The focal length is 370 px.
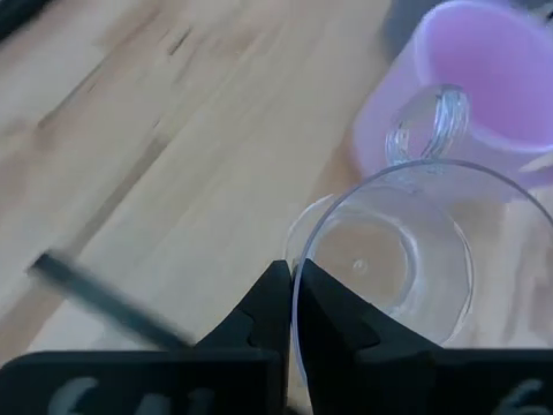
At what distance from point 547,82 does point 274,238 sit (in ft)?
0.538

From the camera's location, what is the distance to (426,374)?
3.9 centimetres

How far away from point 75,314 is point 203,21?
0.369 meters

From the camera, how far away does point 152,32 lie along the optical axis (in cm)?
43.9

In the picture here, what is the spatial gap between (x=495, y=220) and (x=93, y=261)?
0.441 metres

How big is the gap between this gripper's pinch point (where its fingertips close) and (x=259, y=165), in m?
0.143

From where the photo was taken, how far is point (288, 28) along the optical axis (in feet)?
0.974

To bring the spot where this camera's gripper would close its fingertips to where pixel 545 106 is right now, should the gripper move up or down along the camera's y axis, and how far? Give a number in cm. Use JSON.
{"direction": "up", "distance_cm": 7.1}

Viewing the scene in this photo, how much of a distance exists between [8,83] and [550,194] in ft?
2.123

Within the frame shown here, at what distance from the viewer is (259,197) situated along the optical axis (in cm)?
23.5

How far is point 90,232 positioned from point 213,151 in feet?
0.590

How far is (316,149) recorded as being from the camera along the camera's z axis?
10.20 inches

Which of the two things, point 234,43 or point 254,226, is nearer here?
point 254,226

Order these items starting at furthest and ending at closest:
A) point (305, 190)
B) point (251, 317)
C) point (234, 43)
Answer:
1. point (234, 43)
2. point (305, 190)
3. point (251, 317)

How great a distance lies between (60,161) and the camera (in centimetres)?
35.9

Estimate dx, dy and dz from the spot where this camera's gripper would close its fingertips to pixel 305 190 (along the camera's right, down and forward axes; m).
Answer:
(0.015, -0.031, 0.134)

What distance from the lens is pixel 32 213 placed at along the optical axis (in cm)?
33.6

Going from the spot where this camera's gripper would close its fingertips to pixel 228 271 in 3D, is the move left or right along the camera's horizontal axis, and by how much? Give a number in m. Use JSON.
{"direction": "left", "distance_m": 0.031}

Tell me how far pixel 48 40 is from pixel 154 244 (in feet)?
1.107

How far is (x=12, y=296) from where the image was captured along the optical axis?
0.308m

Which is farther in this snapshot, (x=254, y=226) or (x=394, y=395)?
(x=254, y=226)

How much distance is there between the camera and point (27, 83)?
378mm

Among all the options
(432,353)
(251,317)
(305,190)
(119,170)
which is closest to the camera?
(432,353)

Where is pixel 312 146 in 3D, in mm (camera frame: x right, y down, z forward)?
(24, -42, 259)

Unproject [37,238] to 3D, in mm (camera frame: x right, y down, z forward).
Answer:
(-221, 28, 330)

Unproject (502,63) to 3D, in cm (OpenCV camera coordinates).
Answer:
(12.1, -7.7, 20.6)

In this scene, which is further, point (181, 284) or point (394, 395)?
point (181, 284)
